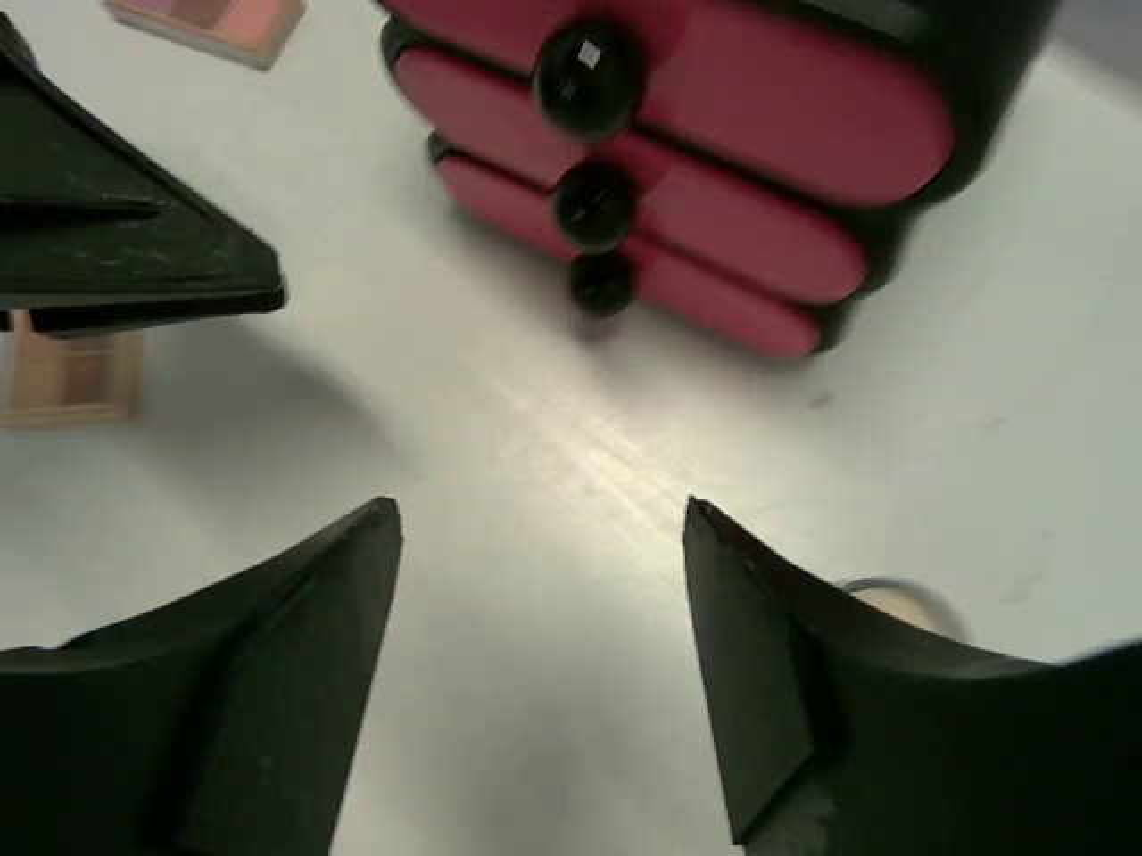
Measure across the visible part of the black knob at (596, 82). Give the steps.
True size ≈ 2.9 cm
Endpoints: (534, 82), (645, 82)
Apparent size = 645 − 534 = 111 px
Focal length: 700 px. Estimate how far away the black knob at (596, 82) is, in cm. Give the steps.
Depth = focal length × true size ÷ apparent size = 700 × 2.9 ÷ 111 = 18.3 cm
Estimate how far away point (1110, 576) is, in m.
0.287
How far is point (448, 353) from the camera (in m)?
0.331
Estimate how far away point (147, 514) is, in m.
0.325
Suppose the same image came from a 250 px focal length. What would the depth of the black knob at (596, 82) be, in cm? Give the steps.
Depth = focal length × true size ÷ apparent size = 250 × 2.9 ÷ 111 = 6.5 cm
